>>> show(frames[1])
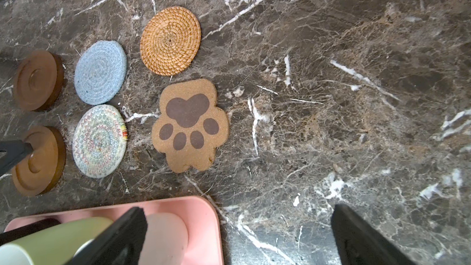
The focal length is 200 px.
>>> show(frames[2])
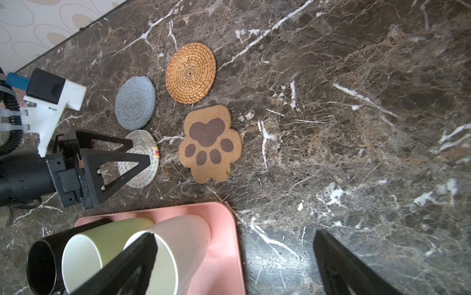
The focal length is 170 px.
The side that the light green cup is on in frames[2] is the left.
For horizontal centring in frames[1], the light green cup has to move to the right.
